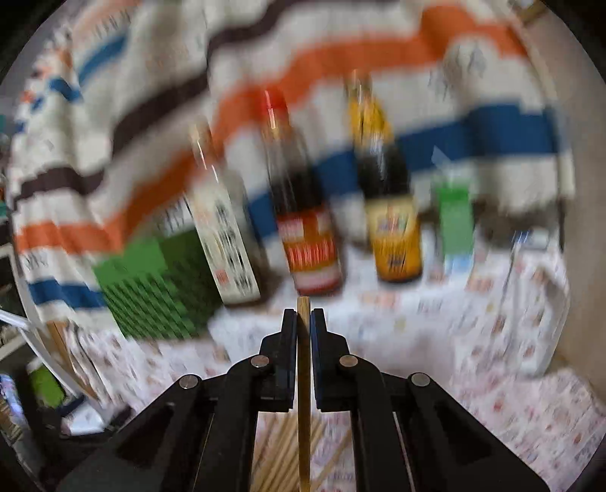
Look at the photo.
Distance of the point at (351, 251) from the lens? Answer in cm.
33.9 cm
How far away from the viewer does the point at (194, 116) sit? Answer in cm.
28.8 cm
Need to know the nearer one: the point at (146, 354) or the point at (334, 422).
The point at (334, 422)
